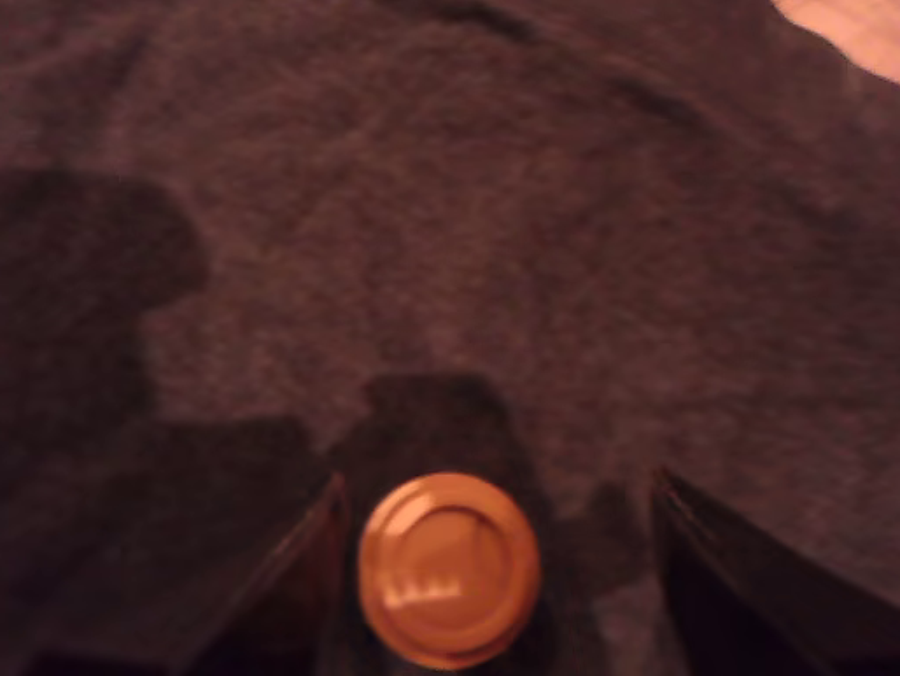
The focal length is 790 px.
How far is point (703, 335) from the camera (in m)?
0.195
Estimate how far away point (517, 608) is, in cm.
13.1
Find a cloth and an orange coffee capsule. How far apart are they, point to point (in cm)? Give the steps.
Cloth: at (380, 188), depth ~ 19.6 cm
Orange coffee capsule: at (450, 573), depth ~ 13.1 cm
Difference across the image ~ 7.7 cm
Depth difference = 19.6 - 13.1 = 6.5 cm
Straight-line distance = sqrt(difference across the image**2 + depth difference**2) = sqrt(7.7**2 + 6.5**2) = 10.1 cm
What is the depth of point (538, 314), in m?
0.188
